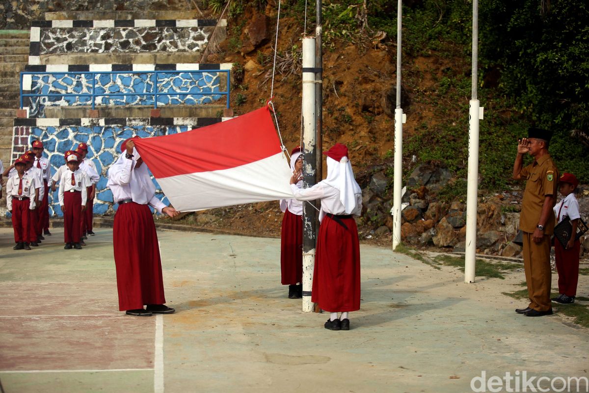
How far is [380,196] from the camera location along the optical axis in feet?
57.6

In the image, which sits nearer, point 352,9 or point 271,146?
point 271,146

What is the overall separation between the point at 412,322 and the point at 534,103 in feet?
40.4

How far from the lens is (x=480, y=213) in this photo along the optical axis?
612 inches

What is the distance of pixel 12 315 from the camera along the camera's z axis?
8.67 meters

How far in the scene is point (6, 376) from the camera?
6.21 m

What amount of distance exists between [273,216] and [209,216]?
1.81m

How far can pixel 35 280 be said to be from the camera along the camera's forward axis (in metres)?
11.2

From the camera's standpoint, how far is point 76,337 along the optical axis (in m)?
7.62

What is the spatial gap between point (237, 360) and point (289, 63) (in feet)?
54.7

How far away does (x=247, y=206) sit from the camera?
19719 millimetres

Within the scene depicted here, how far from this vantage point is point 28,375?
20.6 ft

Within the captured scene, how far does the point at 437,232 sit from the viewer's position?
15.6 m

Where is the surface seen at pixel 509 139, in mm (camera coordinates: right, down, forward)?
(5428, -1442, 19234)

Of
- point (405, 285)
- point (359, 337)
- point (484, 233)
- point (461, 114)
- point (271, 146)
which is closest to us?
point (359, 337)

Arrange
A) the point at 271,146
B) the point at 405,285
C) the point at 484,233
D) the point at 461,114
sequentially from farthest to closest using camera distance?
the point at 461,114 → the point at 484,233 → the point at 405,285 → the point at 271,146

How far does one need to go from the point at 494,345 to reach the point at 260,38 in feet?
57.9

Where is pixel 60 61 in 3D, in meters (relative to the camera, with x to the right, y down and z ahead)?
(-7.55, -4.34, 24.56)

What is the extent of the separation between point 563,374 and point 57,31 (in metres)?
22.5

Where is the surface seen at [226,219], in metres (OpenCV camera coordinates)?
(-1.73, 0.59, 19.36)

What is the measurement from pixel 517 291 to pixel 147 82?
50.7 feet

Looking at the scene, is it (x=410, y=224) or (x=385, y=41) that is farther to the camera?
(x=385, y=41)

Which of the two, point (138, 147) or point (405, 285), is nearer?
point (138, 147)
